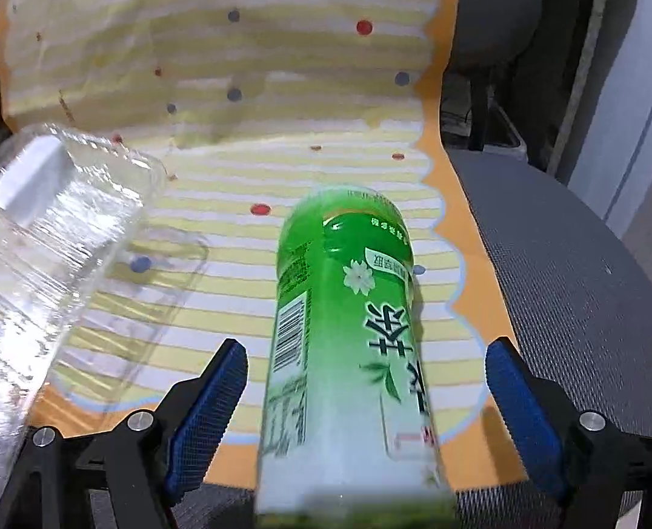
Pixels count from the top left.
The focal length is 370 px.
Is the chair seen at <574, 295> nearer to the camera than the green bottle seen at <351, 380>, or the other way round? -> The green bottle
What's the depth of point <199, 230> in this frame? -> 25.9 centimeters
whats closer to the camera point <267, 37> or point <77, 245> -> Point <77, 245>
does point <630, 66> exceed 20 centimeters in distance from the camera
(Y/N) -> Y
